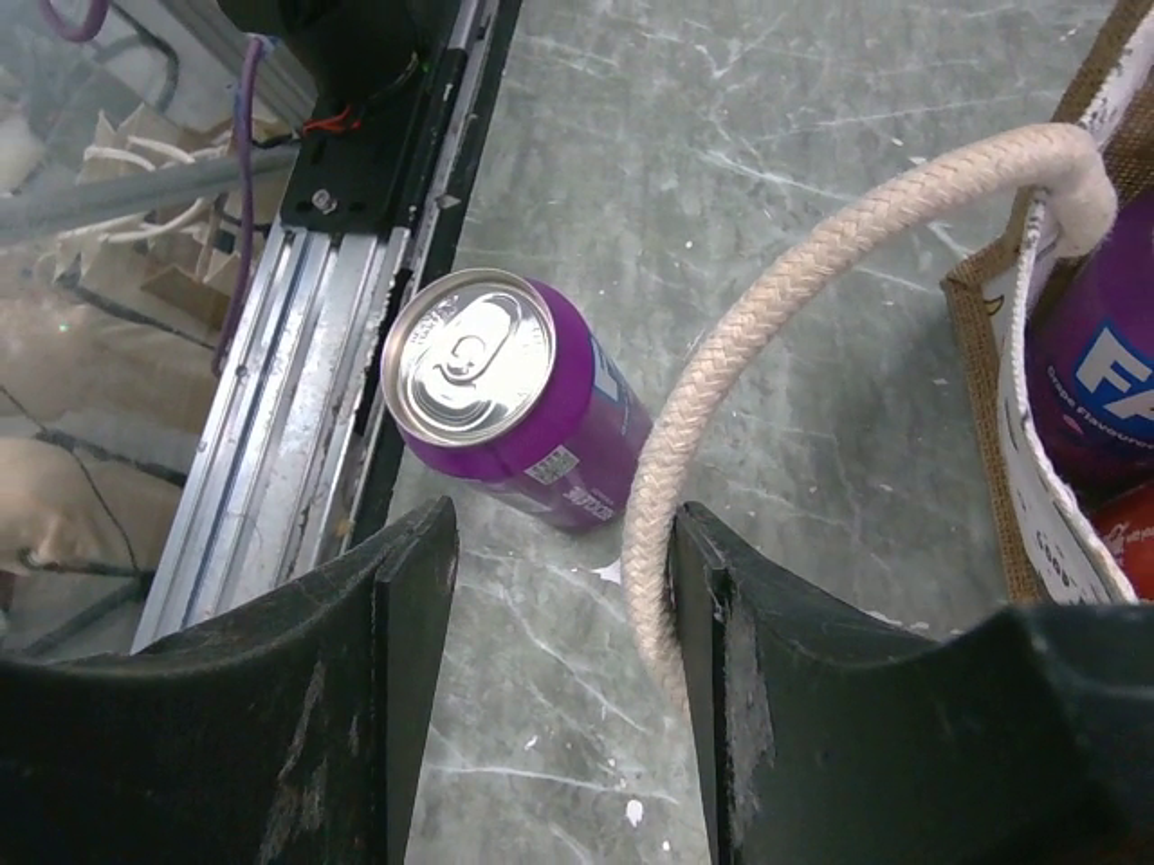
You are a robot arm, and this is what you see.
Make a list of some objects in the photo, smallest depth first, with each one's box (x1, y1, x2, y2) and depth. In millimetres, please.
1. burlap tote bag: [622, 16, 1154, 708]; 131 mm
2. purple soda can: [1026, 195, 1154, 492]; 183 mm
3. purple soda can: [380, 269, 651, 532]; 196 mm

